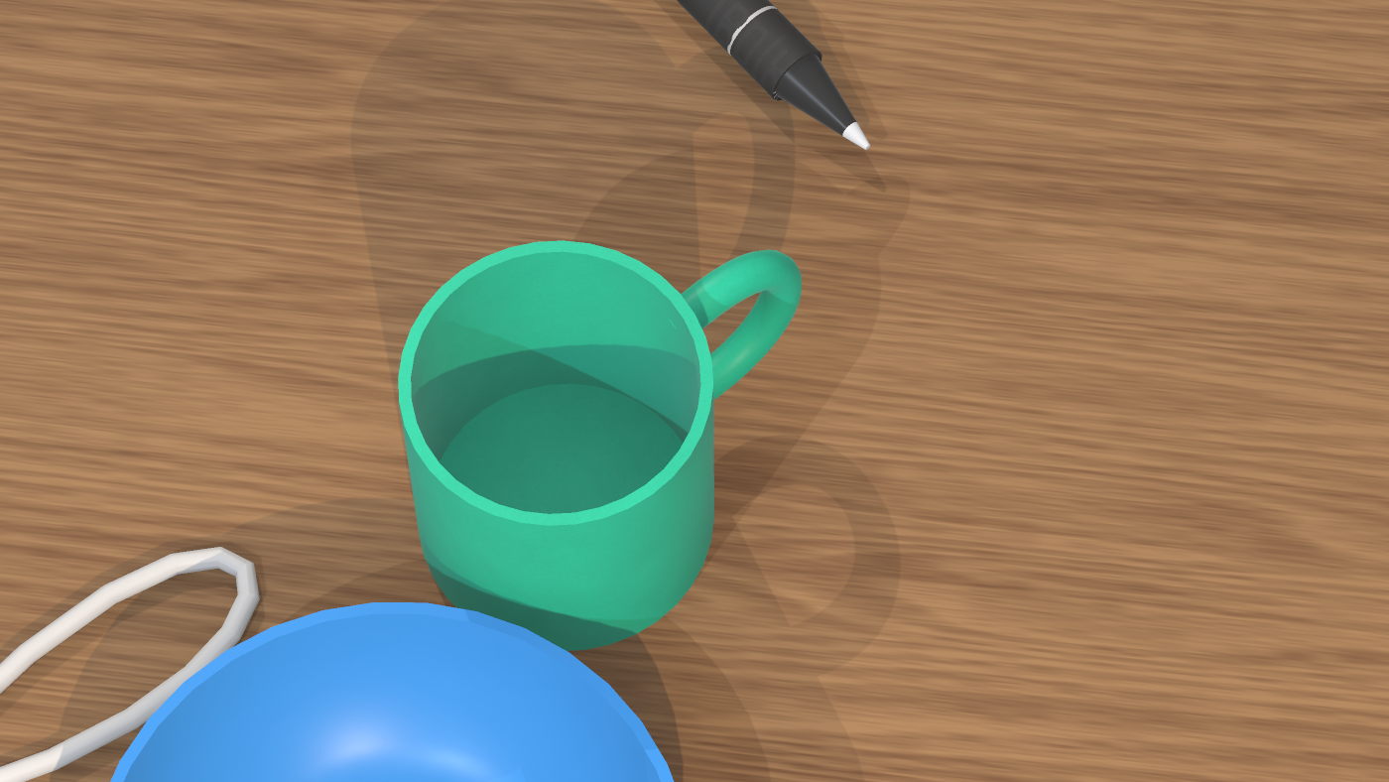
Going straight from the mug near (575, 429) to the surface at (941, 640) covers 107 millimeters.
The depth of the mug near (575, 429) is 1181 millimeters.
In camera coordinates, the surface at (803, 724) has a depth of 1150 millimeters.
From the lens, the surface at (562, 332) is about 1159 millimeters away.
